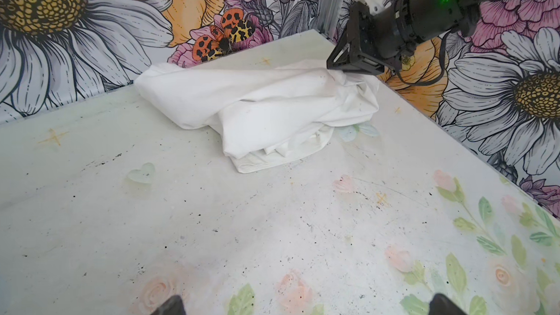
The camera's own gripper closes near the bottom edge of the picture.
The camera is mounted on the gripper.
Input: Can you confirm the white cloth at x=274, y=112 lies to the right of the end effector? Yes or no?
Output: no
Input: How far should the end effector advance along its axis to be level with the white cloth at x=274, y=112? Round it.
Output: 12 in
